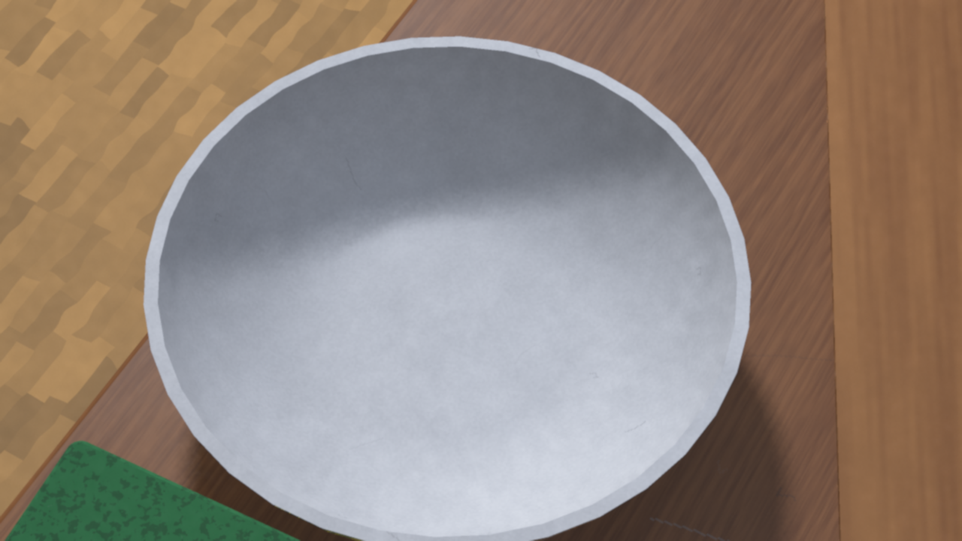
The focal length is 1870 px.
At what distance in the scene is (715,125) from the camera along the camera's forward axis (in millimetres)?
466

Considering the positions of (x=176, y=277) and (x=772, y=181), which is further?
(x=772, y=181)

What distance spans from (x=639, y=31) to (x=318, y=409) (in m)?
0.137

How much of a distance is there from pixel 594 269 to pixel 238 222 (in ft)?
0.273

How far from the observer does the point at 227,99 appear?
56.17 inches

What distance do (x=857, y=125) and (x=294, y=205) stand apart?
0.142 metres

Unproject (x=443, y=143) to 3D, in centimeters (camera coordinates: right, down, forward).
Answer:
(-0.9, -3.1, 44.7)

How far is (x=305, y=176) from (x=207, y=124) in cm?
99.3

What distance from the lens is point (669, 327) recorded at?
42.0 cm

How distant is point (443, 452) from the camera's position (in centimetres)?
41.2

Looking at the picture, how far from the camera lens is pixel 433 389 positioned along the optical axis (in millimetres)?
420

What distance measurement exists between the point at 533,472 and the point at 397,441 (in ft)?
0.102

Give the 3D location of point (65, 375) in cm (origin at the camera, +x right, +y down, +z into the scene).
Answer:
(-28.8, 7.3, 129.5)

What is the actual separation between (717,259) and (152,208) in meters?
1.002

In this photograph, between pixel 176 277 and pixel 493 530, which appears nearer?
pixel 493 530

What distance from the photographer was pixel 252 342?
1.380ft

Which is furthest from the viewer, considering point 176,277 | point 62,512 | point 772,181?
point 772,181

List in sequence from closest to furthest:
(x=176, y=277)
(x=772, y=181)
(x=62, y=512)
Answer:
(x=62, y=512) < (x=176, y=277) < (x=772, y=181)

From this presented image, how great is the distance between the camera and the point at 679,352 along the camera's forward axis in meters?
0.413

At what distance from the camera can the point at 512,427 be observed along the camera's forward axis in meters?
0.415

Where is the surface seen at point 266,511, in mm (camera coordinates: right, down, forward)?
(-47, 53, 408)

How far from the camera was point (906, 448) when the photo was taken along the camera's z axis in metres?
0.417

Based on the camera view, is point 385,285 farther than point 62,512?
Yes
